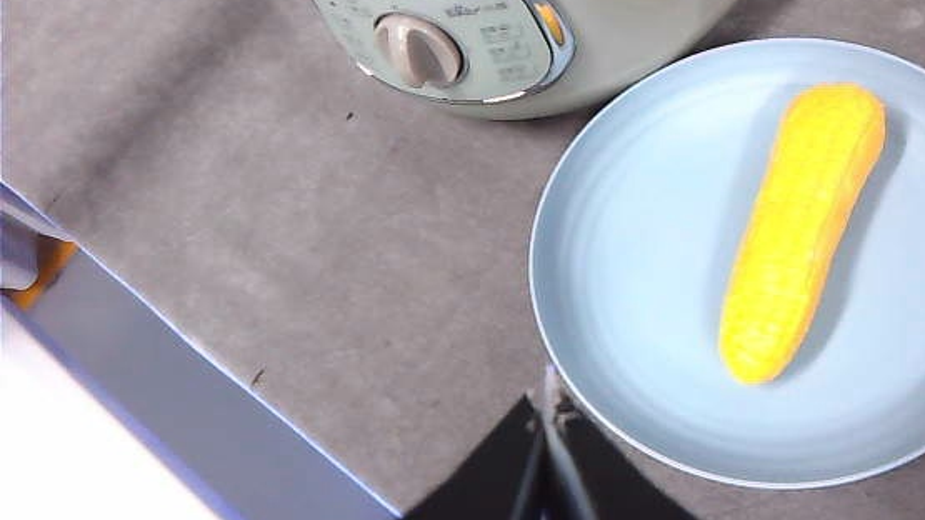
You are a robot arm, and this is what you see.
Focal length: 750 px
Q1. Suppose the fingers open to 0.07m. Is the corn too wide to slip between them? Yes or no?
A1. no

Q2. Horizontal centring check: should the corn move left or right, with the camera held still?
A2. left

